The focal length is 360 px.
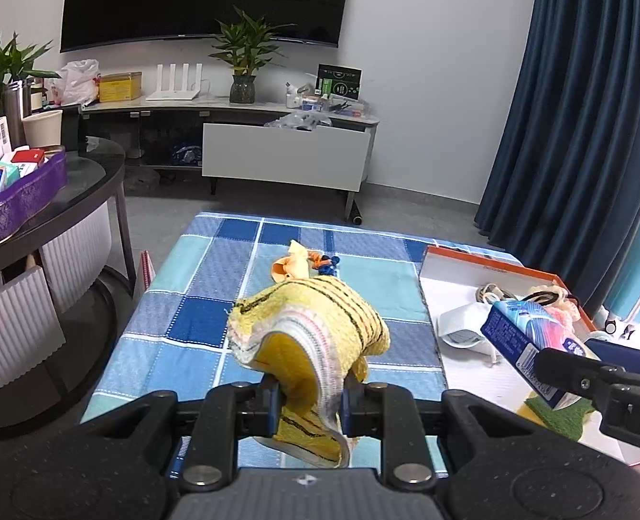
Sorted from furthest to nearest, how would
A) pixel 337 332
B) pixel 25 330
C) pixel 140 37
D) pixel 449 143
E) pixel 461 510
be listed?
pixel 449 143, pixel 140 37, pixel 25 330, pixel 337 332, pixel 461 510

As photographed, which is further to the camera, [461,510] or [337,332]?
[337,332]

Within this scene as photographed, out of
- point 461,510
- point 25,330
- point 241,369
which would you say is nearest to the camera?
point 461,510

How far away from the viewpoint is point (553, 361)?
143 millimetres

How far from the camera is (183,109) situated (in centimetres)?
116.7

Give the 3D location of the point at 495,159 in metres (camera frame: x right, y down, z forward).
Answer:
(0.831, -0.486, 1.503)

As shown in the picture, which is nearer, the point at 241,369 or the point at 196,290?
the point at 241,369

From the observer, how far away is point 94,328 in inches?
28.37

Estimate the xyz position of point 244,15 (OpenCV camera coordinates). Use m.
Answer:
(-0.273, -0.927, 1.091)

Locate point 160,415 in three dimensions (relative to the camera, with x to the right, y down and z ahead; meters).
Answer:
(-0.040, 0.039, 0.077)

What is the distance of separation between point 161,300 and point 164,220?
1.03m

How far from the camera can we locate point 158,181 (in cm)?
143.0

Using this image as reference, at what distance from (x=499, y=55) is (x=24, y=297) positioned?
6.155ft

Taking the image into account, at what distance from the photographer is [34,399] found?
48.9 cm

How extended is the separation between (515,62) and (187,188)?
1669 millimetres

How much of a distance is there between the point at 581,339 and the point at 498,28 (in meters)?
1.56

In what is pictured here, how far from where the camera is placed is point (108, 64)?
1261mm

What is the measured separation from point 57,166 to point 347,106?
3.812 feet

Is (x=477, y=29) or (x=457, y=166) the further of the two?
(x=457, y=166)

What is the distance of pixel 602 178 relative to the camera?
34.08 inches

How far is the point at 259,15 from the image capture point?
1.20 meters

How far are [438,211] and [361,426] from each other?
177.2cm

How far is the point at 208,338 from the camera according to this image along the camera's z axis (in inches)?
12.20
